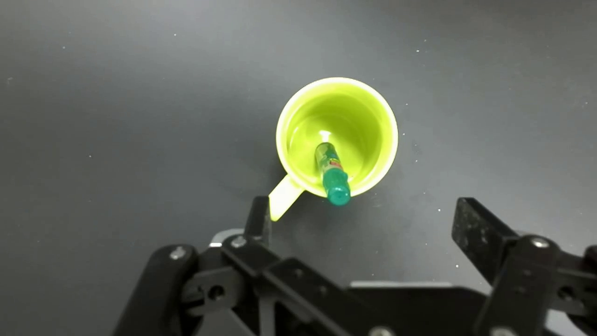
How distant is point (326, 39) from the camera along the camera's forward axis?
1.126 feet

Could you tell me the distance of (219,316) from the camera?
1.086 ft

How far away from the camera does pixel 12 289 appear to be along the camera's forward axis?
33.1 centimetres

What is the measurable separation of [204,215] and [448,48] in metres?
0.295

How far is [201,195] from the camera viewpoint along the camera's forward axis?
336 mm

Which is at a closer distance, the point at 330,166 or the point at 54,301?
the point at 330,166

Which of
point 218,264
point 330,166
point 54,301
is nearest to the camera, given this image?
point 218,264

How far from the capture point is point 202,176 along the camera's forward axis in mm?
337

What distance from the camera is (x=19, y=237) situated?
1.091 ft

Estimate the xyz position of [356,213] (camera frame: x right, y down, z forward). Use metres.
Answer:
(0.055, 0.043, 0.336)

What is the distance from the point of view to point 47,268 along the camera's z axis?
332 millimetres

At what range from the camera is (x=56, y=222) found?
1.094ft

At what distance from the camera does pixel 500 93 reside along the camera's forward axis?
343mm

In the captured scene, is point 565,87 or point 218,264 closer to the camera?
point 218,264

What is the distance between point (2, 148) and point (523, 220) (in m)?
0.518

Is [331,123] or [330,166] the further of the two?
[331,123]

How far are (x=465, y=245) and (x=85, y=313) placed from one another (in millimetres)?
349

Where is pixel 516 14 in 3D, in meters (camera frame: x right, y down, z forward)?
(0.218, -0.157, 0.346)

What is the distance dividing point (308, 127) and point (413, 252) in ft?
0.524

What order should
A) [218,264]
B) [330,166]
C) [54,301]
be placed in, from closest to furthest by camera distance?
[218,264]
[330,166]
[54,301]

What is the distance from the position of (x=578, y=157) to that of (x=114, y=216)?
461 millimetres

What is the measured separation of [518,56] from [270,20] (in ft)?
0.828

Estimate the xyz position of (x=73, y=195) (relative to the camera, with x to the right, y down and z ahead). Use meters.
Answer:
(-0.221, 0.025, 0.335)
